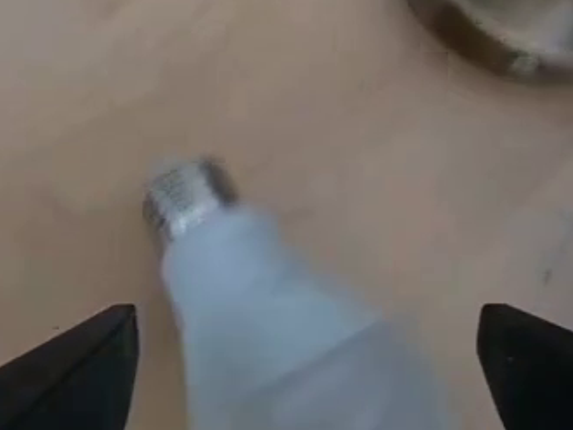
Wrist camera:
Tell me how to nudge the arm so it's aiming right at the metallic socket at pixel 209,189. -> Move 2.3 centimetres left and 1.4 centimetres up to align with the metallic socket at pixel 209,189.
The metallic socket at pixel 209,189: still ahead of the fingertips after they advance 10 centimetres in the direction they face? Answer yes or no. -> No.
